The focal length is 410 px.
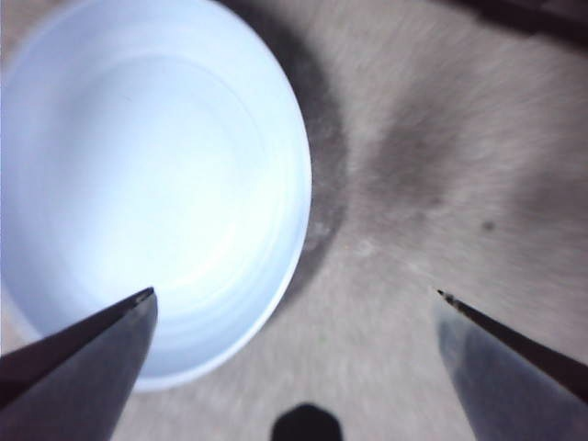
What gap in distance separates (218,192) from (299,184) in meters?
0.05

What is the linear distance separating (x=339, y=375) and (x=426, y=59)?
6.11 inches

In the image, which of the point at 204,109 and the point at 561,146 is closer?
the point at 561,146

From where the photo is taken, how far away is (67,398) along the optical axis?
86 millimetres

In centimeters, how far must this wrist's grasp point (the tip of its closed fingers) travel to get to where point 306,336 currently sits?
8.1

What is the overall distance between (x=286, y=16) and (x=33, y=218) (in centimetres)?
18.5

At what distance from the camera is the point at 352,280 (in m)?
0.20

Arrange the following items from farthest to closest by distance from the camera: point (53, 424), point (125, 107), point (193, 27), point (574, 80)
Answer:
point (125, 107)
point (193, 27)
point (574, 80)
point (53, 424)

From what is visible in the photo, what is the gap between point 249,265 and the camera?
0.21 metres

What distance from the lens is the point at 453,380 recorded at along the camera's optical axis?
0.12m

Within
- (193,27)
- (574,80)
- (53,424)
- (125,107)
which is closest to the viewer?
(53,424)

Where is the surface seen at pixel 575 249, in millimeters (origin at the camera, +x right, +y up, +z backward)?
(114, -13, -173)

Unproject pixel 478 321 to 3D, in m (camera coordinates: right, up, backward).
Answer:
(0.047, -0.027, -0.111)

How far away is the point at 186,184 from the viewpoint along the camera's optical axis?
224mm

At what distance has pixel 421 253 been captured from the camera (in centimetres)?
19.1

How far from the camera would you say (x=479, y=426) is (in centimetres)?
10.8

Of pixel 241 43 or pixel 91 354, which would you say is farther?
pixel 241 43

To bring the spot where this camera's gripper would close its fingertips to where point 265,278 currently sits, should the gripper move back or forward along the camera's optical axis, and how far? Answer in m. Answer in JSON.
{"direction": "forward", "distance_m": 0.066}

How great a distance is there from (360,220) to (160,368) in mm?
125

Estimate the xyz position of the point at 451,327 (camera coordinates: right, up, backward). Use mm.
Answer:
(44, -31, -121)

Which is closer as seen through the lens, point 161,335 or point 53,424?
point 53,424

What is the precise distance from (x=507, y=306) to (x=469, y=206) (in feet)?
0.15

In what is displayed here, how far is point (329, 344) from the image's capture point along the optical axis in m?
0.20

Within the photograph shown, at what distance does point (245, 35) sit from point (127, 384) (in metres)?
0.15

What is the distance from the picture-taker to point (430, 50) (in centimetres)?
19.0

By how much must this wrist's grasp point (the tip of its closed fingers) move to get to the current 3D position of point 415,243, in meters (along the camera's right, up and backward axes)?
(0.053, 0.015, -0.058)

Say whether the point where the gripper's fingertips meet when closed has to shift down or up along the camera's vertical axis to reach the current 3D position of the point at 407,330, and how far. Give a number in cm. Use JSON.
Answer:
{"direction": "down", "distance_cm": 2.6}
